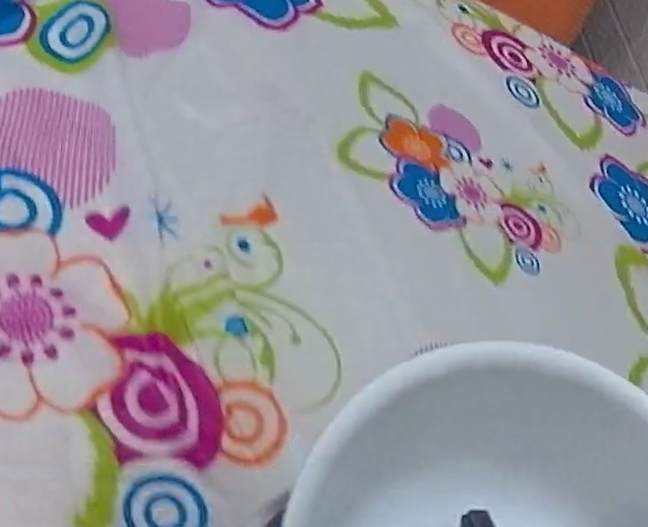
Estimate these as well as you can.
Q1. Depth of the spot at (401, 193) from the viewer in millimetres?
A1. The camera sees the spot at (401, 193) at a depth of 338 millimetres.

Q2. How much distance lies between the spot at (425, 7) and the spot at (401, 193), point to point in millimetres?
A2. The estimated distance from the spot at (401, 193) to the spot at (425, 7) is 179 millimetres.

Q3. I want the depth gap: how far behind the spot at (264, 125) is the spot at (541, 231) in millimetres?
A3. The distance from the camera to the spot at (541, 231) exceeds that to the spot at (264, 125) by 53 millimetres.

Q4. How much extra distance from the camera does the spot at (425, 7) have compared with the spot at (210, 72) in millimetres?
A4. Relative to the spot at (210, 72), the spot at (425, 7) is further back by 125 millimetres.

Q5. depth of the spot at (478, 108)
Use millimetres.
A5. From the look of it, the spot at (478, 108) is 408 millimetres from the camera.

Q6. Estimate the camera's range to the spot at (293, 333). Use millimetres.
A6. From the look of it, the spot at (293, 333) is 267 millimetres from the camera.

